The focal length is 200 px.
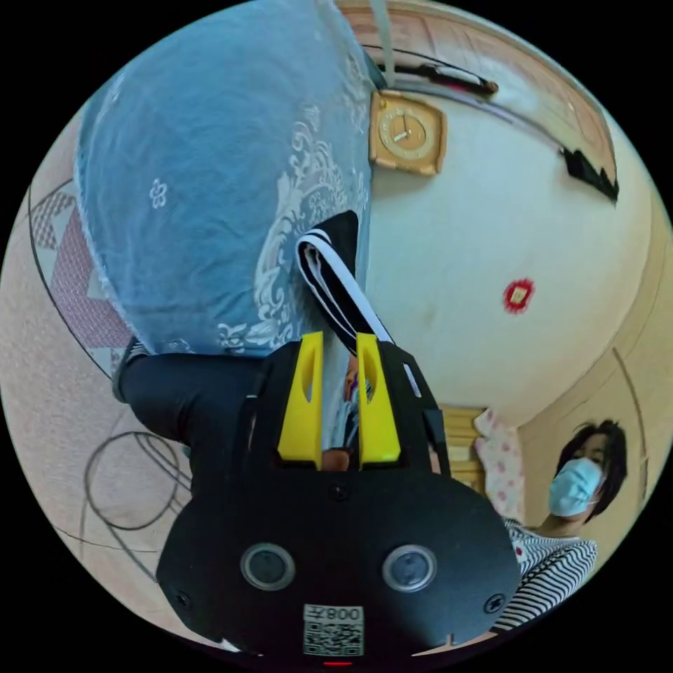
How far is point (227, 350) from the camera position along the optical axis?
389mm

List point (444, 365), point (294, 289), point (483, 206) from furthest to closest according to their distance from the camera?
point (444, 365), point (483, 206), point (294, 289)

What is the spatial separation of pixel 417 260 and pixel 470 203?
0.741 m

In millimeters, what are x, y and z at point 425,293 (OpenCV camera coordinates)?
(902, -522, 1911)

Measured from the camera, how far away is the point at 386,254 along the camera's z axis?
69.19 inches

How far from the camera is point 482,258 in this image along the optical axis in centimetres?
147.3

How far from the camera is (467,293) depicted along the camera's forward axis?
1.755 metres

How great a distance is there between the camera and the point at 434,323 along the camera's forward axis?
6.932 ft

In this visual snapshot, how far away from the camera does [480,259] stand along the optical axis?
58.47 inches

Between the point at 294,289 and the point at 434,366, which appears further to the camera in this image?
the point at 434,366

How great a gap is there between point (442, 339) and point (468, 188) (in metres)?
1.676

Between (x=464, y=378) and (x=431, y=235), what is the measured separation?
80.93 inches

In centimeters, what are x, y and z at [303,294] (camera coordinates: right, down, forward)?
(-8.5, -11.9, 46.5)

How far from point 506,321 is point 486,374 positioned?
0.907 m

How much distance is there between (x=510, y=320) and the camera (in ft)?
5.743

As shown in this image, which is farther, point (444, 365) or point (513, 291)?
point (444, 365)

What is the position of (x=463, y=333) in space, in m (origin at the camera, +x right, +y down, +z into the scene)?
(1.484, -0.119, 2.071)

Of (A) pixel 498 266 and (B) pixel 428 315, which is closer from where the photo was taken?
(A) pixel 498 266

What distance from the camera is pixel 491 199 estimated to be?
1.093 meters

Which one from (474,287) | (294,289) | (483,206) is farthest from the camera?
(474,287)

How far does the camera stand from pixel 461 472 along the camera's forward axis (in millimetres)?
2162

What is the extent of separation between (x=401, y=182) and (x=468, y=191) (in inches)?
22.87

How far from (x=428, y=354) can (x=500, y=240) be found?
62.97 inches
